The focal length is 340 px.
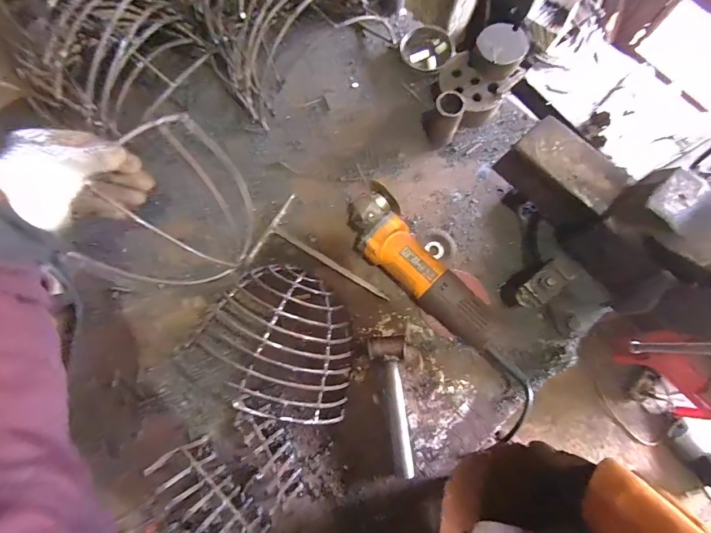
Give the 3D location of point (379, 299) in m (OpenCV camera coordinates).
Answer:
(0.036, 0.050, 0.510)

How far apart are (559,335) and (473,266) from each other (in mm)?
149

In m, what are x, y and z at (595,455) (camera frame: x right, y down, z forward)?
(0.838, 0.660, 1.175)

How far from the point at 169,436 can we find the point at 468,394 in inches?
16.44

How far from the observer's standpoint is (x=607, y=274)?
16.63 inches

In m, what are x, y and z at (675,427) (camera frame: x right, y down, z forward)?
(1.077, 0.544, 1.134)

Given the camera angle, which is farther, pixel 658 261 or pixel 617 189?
pixel 617 189

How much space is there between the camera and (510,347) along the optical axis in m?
0.484

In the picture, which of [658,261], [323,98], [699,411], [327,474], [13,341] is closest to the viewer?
[13,341]

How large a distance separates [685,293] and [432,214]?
309 millimetres

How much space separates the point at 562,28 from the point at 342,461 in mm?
1355

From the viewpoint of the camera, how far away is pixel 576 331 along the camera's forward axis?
46.7 cm

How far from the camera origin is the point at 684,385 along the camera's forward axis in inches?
42.84

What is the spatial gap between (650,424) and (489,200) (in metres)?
1.230

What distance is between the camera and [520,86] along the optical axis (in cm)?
116.3

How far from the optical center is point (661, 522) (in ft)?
0.668

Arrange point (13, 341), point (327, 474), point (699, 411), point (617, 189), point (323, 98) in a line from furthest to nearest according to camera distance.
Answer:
point (699, 411)
point (323, 98)
point (327, 474)
point (617, 189)
point (13, 341)

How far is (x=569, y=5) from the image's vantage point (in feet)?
3.440

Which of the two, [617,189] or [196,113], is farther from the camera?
[196,113]

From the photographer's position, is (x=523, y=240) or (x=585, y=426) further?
(x=585, y=426)

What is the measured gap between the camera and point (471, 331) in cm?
44.9

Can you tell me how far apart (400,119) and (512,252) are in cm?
28.6

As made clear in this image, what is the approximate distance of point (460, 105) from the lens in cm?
48.3
